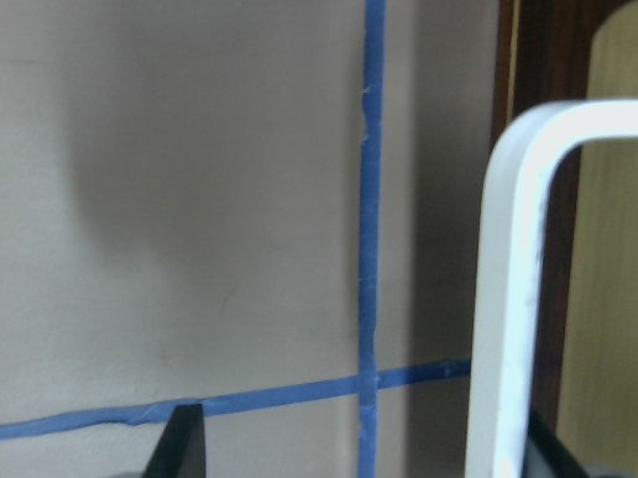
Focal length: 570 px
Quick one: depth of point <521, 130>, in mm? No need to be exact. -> Approx. 153 mm
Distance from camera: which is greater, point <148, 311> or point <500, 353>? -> Point <148, 311>
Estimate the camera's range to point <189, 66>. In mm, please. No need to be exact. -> Approx. 238 mm
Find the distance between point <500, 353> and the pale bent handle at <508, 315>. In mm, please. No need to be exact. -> Approx. 10 mm
